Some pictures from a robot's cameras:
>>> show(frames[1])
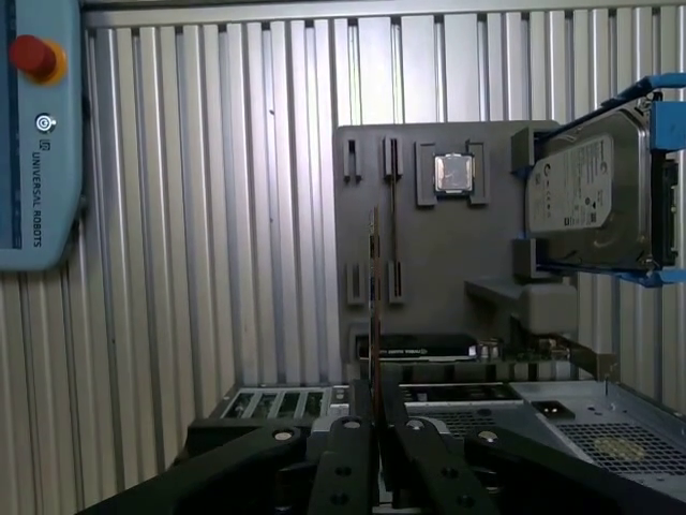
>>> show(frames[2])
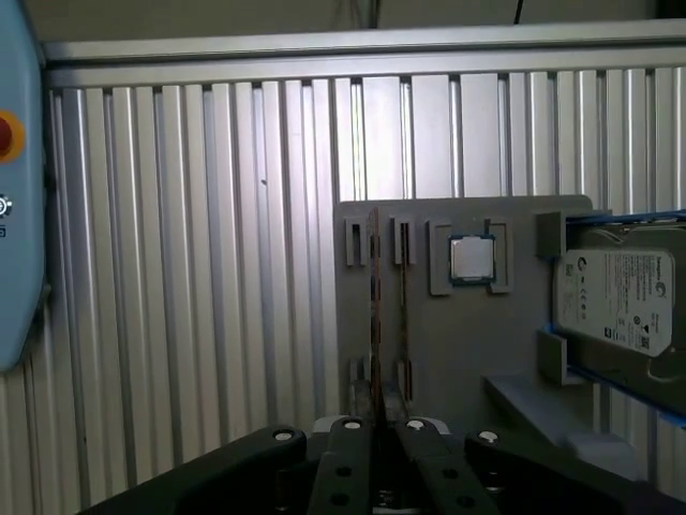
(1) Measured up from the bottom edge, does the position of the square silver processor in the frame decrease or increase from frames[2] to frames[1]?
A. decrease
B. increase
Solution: B
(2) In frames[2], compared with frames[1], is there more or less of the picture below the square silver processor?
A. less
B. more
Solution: A
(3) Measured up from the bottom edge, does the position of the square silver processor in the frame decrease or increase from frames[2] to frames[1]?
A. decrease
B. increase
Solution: B
